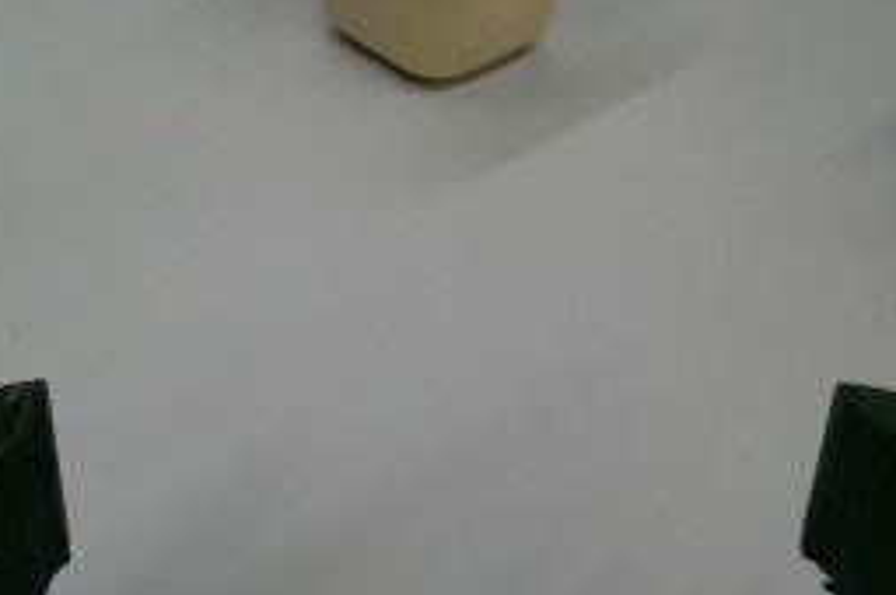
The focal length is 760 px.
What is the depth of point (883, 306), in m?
0.250
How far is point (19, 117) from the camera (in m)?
0.288
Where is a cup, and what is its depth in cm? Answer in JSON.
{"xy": [442, 26], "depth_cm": 29.1}
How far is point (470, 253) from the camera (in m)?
0.255
